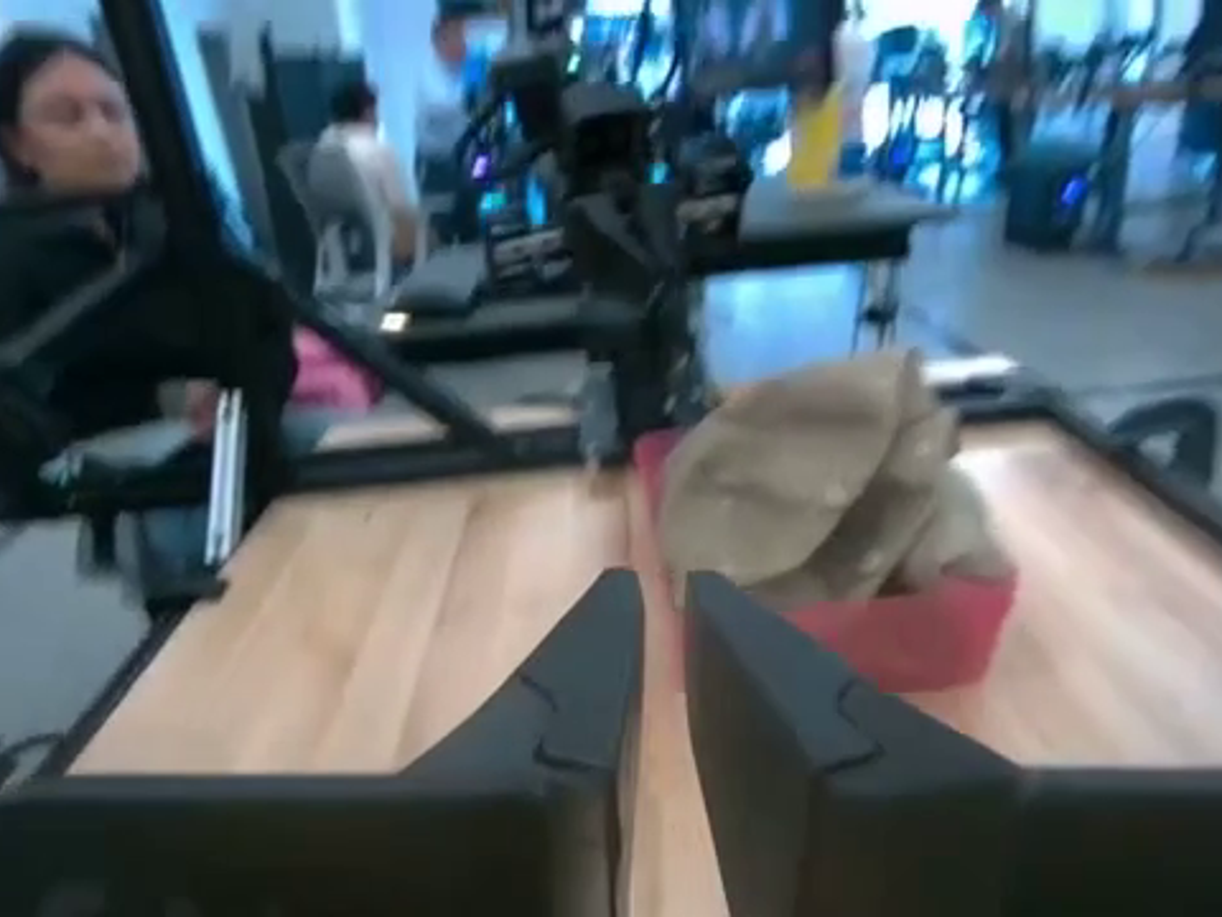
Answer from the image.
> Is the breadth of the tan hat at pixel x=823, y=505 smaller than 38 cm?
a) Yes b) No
a
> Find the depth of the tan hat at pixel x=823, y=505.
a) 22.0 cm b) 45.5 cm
b
